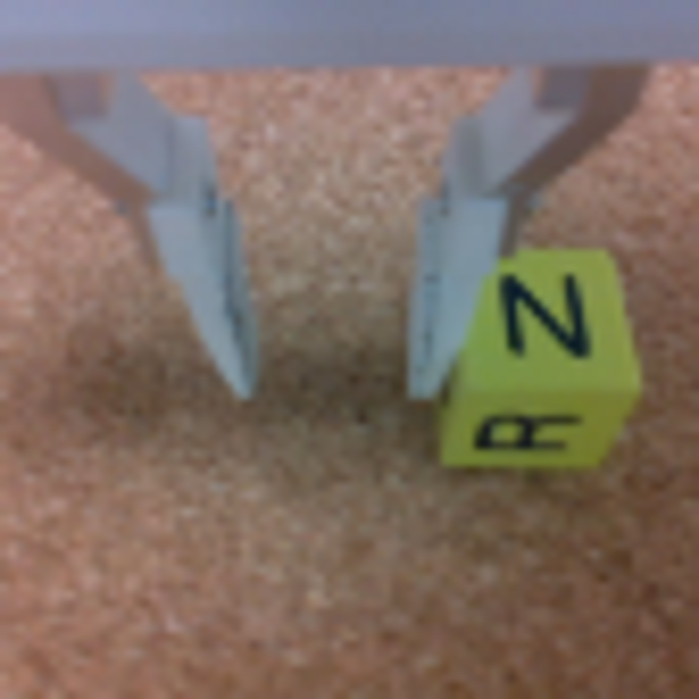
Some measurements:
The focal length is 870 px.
[request] What is the depth separation between the surface at column 561, row 561 and the surface at column 237, row 128, the farther of the two? Use a full sentence.
[reply] Relative to the camera, the surface at column 237, row 128 is deeper than the surface at column 561, row 561 by 0.069 m.
[request] What's the range from the camera to the yellow block at pixel column 536, row 361? Use a full sentence.
[reply] From the lens, the yellow block at pixel column 536, row 361 is about 0.167 m away.
[request] I want to know how far the surface at column 619, row 536 is from the camera. Use a full sentence.
[reply] The distance between the lens and the surface at column 619, row 536 is 0.185 m.
[request] Could you work out the distance between the yellow block at pixel column 536, row 361 and the surface at column 511, row 578? Use a full sentence.
[reply] Between the yellow block at pixel column 536, row 361 and the surface at column 511, row 578, the distance is 0.046 m.
[request] Checking: how far is the surface at column 644, row 611 from the surface at column 128, row 461? Use a full sentence.
[reply] The surface at column 644, row 611 and the surface at column 128, row 461 are 0.112 m apart.
[request] how far away is the surface at column 511, row 578 from the camera in this shot
Use a full sentence.
[reply] The distance between the lens and the surface at column 511, row 578 is 0.180 m.
[request] Guess how far the surface at column 120, row 570 is from the lens. Use a full sentence.
[reply] The surface at column 120, row 570 sits 0.180 m from the camera.
